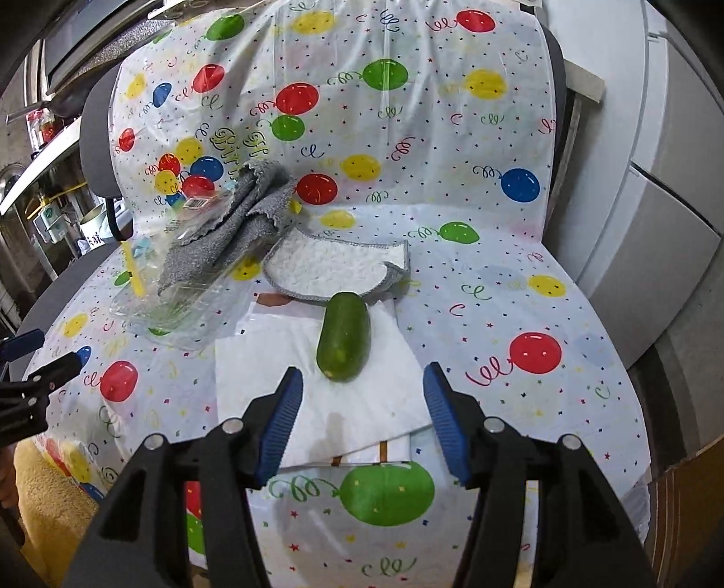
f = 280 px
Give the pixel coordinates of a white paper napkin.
(326, 407)
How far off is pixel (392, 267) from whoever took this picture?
~239mm
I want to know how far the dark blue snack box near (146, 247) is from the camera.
not in frame
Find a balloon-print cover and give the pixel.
(521, 281)
